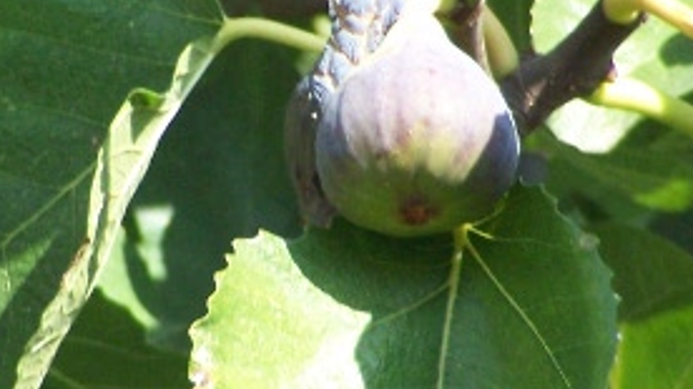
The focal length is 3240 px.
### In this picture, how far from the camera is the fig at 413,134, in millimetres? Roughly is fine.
650 millimetres.

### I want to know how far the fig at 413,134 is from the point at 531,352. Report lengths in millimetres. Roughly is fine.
65 millimetres.

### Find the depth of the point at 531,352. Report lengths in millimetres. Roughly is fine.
688 millimetres.

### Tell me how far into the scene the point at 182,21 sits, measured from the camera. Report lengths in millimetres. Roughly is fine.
713 millimetres.

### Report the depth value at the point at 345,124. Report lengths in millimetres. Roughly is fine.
656 millimetres.

